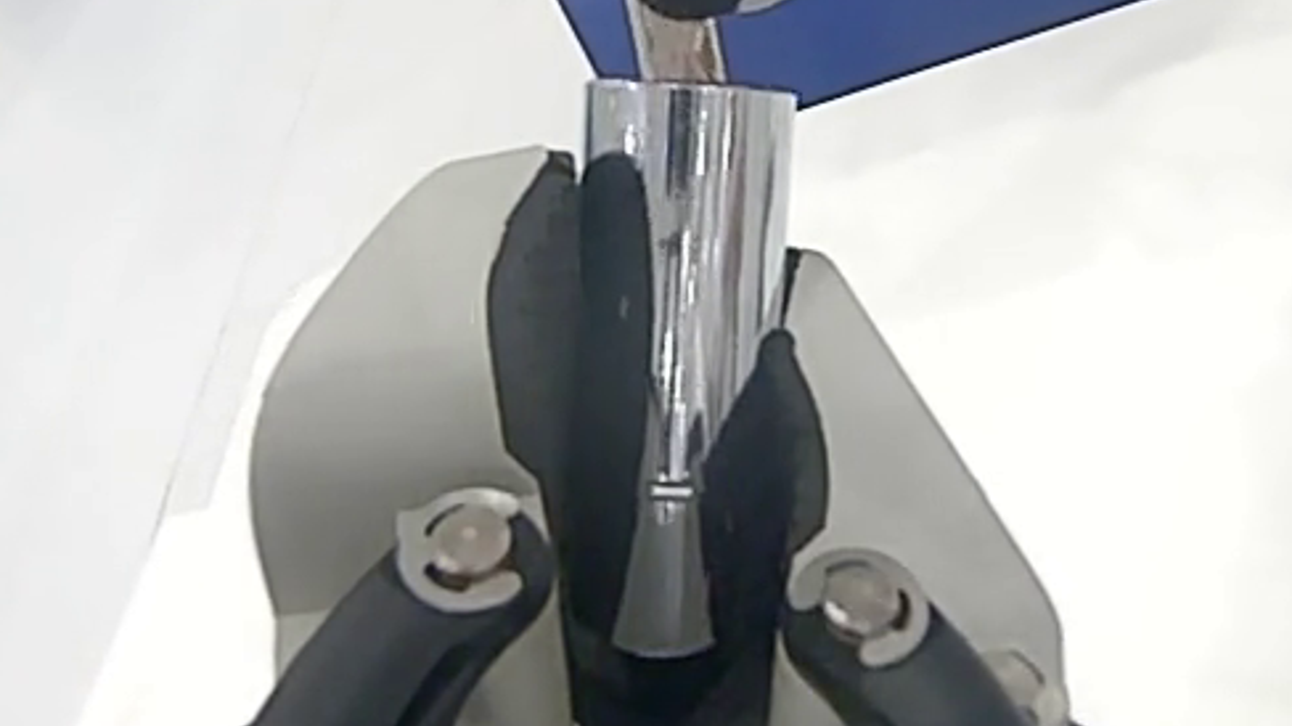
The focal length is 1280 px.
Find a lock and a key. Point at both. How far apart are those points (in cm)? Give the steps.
Lock: at (687, 351), depth ≈ 10.9 cm
Key: at (671, 43), depth ≈ 11.7 cm
Difference across the image ≈ 2.8 cm
Depth difference = 11.7 - 10.9 = 0.8 cm
Straight-line distance = √(difference across the image² + depth difference²) = √(2.8² + 0.8²) = 2.9 cm
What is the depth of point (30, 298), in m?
2.126
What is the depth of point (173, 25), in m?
2.745
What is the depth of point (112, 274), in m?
2.075
